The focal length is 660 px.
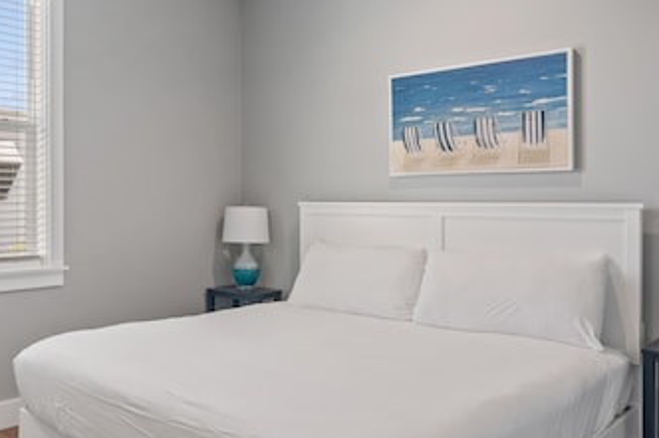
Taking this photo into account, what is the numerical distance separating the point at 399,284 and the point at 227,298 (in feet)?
4.30

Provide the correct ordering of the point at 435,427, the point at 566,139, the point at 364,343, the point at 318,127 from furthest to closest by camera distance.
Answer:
the point at 318,127 → the point at 566,139 → the point at 364,343 → the point at 435,427

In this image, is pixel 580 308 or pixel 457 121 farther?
pixel 457 121

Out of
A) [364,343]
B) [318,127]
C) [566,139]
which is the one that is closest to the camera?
[364,343]

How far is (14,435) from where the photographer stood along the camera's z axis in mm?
3323

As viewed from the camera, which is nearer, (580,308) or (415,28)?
(580,308)

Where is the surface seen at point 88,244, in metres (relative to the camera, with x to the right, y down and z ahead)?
(-1.45, 0.16, 3.79)

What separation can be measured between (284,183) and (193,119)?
0.77m

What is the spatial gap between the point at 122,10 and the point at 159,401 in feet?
9.04

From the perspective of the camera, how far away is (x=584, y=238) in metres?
3.42

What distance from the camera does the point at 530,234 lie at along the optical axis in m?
3.57

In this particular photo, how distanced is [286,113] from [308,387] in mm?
2715

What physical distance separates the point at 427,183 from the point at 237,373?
2.01 meters

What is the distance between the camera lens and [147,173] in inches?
163

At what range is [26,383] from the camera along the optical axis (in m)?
2.61

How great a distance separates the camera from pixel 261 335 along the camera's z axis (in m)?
2.99

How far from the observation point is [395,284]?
3.62m

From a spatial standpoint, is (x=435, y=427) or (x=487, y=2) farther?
(x=487, y=2)

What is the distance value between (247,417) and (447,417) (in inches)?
22.7

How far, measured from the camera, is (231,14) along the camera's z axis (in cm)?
477

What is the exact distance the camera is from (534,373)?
100 inches

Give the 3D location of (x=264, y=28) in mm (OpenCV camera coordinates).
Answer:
(-474, -1369, 4714)

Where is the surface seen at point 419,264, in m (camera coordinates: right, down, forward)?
(0.47, 0.25, 3.70)
